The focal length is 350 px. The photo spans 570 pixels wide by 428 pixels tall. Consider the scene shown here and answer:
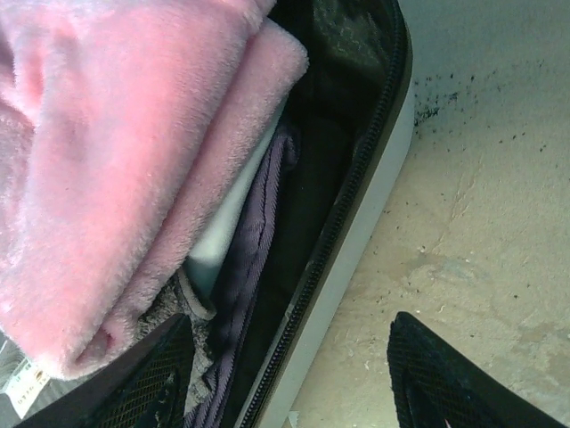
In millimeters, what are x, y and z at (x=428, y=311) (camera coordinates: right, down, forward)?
(84, 58, 204)

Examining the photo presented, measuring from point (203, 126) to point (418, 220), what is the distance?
14.3cm

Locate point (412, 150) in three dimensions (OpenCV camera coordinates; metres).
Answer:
(0.080, -0.039, 0.219)

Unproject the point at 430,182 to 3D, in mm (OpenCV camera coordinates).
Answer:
(89, -18, 212)

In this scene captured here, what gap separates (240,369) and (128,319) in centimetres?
6.5

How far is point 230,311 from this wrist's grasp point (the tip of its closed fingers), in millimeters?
91

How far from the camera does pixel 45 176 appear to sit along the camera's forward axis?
5.48 inches

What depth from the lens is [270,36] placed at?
145mm

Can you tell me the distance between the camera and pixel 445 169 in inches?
8.22

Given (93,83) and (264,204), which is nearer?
(93,83)

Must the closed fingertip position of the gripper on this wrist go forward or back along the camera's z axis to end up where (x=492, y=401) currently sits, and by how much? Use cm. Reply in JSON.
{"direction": "back", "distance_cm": 4.2}

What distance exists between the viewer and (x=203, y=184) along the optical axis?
0.145m

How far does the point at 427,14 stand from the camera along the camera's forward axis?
224mm

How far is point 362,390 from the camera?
216 millimetres

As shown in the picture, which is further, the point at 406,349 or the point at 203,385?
the point at 203,385

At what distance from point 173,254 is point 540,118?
0.669ft

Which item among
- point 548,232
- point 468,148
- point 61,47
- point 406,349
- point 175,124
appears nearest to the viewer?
point 406,349

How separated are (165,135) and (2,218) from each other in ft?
0.299

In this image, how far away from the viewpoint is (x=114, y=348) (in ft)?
0.473

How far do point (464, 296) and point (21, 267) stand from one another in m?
0.217

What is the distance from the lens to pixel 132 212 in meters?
0.126

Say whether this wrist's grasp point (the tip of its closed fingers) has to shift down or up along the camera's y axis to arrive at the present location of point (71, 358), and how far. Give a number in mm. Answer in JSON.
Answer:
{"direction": "down", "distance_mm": 23}

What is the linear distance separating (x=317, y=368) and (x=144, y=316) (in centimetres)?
12.8

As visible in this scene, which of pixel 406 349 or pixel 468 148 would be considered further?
pixel 468 148

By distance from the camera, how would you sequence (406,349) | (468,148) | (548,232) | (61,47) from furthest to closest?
1. (468,148)
2. (548,232)
3. (61,47)
4. (406,349)

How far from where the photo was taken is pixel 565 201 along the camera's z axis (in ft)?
0.590

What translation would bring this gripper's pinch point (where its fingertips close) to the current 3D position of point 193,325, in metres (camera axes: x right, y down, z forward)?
(-0.043, 0.020, 0.064)
